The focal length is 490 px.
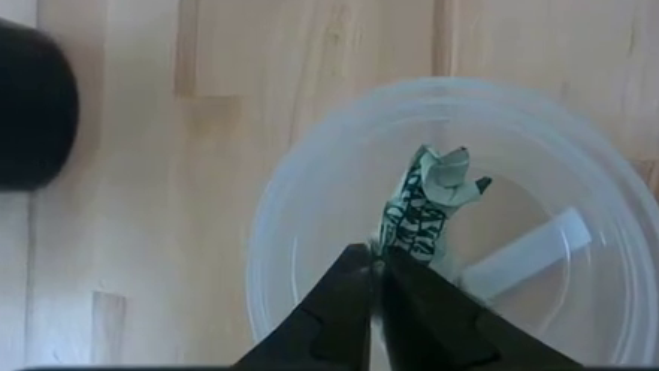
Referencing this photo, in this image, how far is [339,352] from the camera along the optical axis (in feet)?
0.202

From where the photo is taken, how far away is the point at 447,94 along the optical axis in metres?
0.169

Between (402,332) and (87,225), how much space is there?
20.5cm

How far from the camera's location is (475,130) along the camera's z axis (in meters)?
0.165

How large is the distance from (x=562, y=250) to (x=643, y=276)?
0.077 feet

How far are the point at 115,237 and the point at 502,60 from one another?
0.616 feet

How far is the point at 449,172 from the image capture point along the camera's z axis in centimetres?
10.9

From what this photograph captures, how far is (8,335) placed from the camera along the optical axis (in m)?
0.265

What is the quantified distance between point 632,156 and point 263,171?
0.131 metres

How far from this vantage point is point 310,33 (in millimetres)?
190

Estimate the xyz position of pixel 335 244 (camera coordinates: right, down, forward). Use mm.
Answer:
(2, 23, 186)

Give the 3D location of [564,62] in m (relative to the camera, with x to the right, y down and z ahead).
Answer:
(0.075, -0.040, 0.154)

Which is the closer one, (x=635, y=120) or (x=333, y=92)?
(x=635, y=120)

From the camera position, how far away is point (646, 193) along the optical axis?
146 mm

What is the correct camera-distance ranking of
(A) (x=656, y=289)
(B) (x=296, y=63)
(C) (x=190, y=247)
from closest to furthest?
(A) (x=656, y=289) < (B) (x=296, y=63) < (C) (x=190, y=247)

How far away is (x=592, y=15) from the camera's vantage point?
0.151 metres

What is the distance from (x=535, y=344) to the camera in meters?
0.064

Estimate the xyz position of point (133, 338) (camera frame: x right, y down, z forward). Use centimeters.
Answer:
(-9.3, 7.2, 22.9)

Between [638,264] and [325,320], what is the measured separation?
0.122 meters

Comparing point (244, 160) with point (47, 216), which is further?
point (47, 216)

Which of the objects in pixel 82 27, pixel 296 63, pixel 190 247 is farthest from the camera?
pixel 82 27

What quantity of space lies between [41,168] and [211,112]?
0.096m

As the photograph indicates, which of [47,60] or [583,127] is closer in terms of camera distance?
[583,127]
